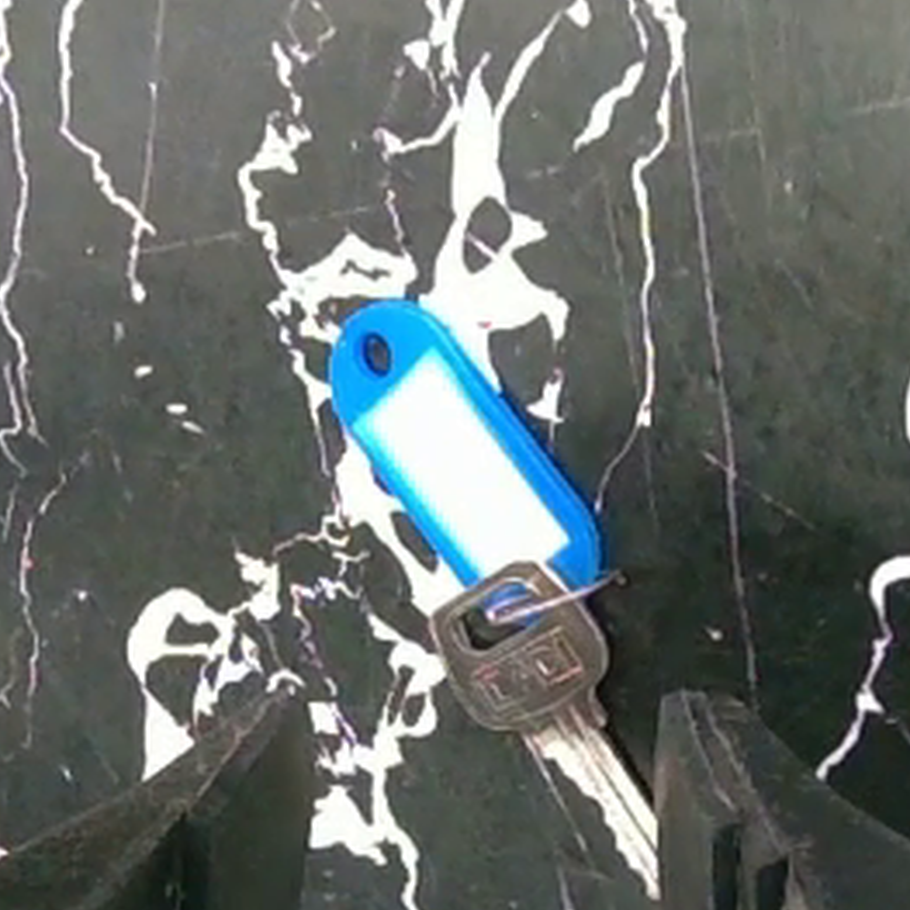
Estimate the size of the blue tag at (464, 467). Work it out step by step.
Real size ≈ 4.0 cm
Edge pixels: (351, 322), (539, 562)
Size in the image = √((539 - 351)² + (562 - 322)²) = 305 px
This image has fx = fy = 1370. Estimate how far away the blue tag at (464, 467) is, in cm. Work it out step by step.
Distance = focal length · real size / size in the image = 1370 · 4.0 / 305 = 18.0 cm
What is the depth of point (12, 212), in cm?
20.5
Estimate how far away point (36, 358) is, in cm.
21.0
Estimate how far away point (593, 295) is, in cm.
16.9
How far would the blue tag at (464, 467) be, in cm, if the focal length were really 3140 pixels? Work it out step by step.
Distance = focal length · real size / size in the image = 3140 · 4.0 / 305 = 41.2 cm
